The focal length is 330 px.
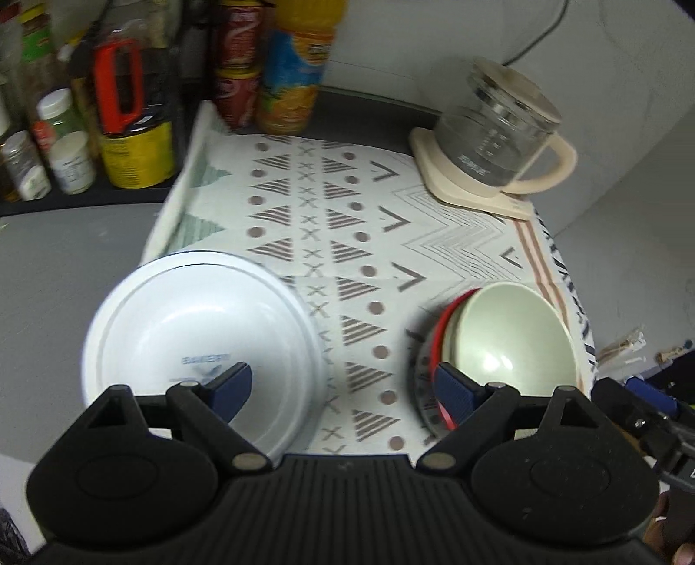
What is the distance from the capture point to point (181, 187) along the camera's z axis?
0.961 ft

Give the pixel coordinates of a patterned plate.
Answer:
(419, 391)

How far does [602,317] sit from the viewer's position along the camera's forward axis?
2.726ft

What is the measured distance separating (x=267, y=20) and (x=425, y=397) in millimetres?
451

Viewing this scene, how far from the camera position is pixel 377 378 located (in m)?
0.306

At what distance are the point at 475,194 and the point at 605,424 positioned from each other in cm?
44.0

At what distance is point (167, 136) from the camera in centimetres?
26.6

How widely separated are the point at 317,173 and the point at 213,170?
0.136m

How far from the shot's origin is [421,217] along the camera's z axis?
1.395 ft

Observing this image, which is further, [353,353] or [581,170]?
[581,170]

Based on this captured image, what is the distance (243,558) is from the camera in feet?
0.113

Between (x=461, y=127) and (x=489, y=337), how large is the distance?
0.915ft

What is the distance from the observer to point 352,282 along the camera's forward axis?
1.131ft

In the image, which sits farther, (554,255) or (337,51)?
(554,255)

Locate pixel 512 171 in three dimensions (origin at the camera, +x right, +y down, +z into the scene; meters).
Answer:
(0.246, -0.172, 0.400)

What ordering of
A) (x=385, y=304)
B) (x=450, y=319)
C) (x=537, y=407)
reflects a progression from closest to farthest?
(x=537, y=407) < (x=450, y=319) < (x=385, y=304)

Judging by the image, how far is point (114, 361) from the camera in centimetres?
22.0

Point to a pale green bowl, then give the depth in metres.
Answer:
(512, 343), 0.304 metres

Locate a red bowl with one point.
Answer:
(438,343)

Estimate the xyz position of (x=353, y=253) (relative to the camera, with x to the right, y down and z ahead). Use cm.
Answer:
(1.2, -4.1, 36.4)
